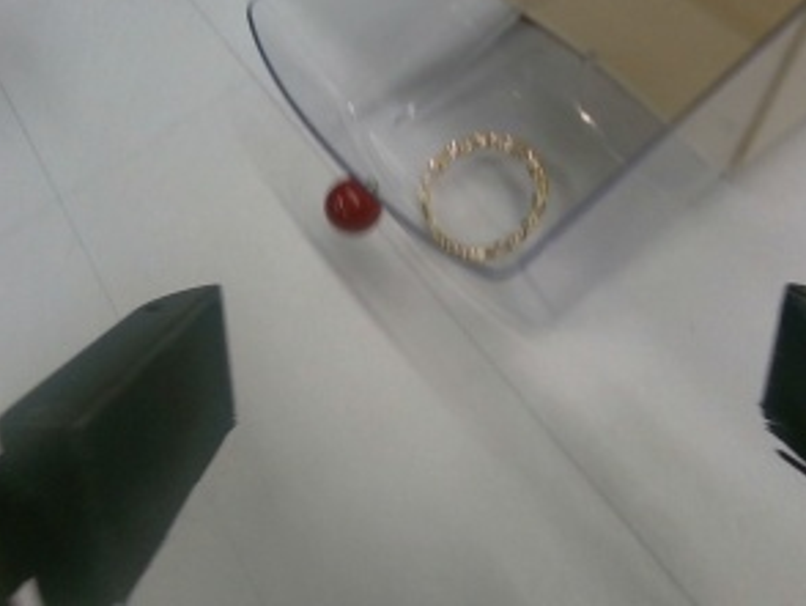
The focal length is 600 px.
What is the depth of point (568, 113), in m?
0.22
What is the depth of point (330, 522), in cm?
17.0
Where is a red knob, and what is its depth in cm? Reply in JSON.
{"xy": [352, 207], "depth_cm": 17.3}
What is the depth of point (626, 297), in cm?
18.6
